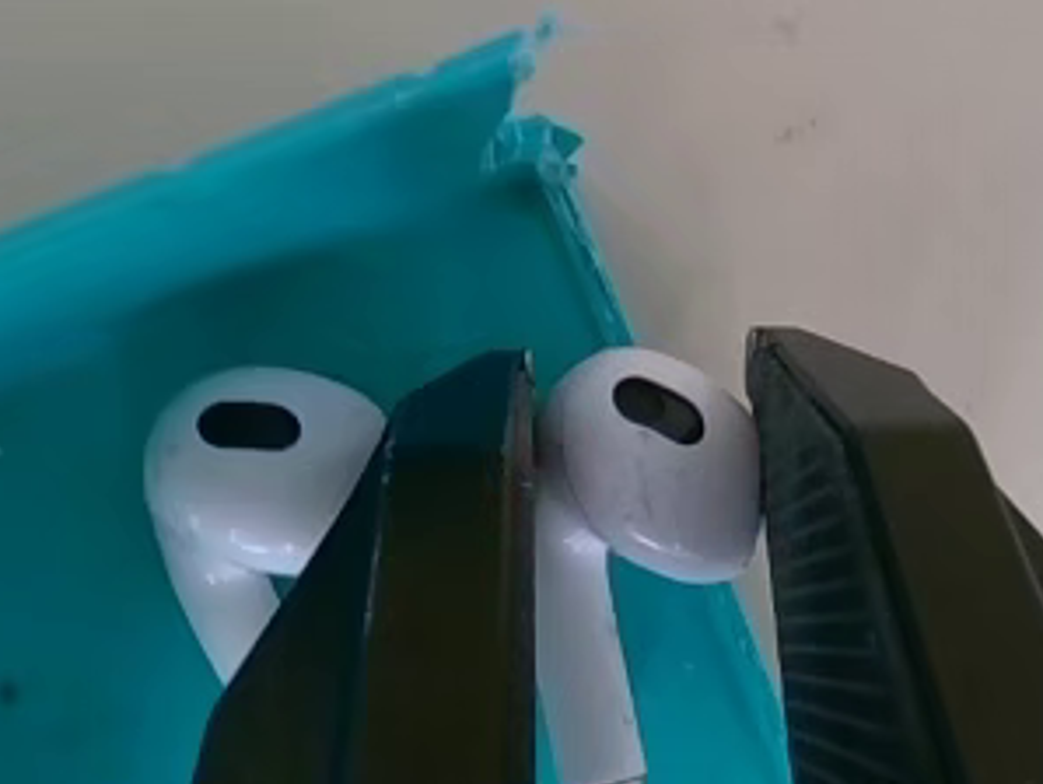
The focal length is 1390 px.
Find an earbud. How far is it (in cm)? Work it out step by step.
Position in the image: (253, 467)
Edges: (172, 583), (308, 375)
Size in the image = √((308 − 172)² + (583 − 375)²) = 249 px
Actual size ≈ 1.7 cm
Distance = focal length × actual size ÷ size in the image = 1390 × 1.7 ÷ 249 = 9.5 cm
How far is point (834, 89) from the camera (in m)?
0.12
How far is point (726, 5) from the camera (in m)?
0.12
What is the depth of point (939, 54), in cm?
12.5
